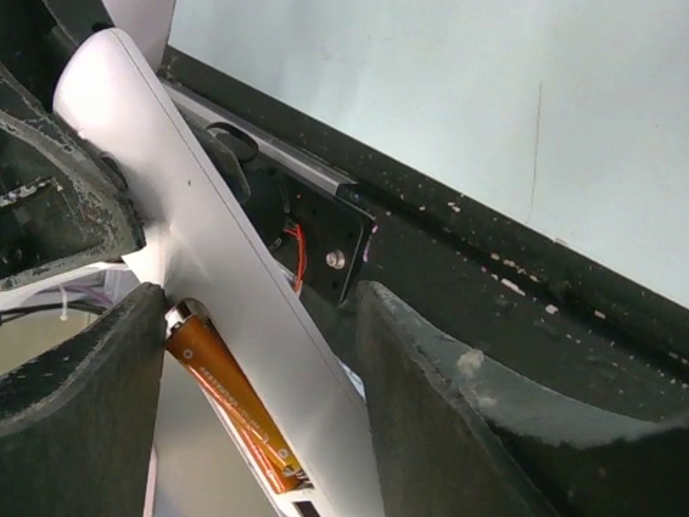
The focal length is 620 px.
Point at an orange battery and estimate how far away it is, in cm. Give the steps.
Position in the image: (197, 346)
Edge pixels: (179, 325), (301, 483)
Size in the image = √((301 - 179)² + (483 - 325)²) = 200 px
True size ≈ 4.6 cm
Distance = focal length · true size / size in the image = 620 · 4.6 / 200 = 14.3 cm
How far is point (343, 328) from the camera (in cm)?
45.1
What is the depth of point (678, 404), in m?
0.283
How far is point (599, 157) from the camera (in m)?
0.307
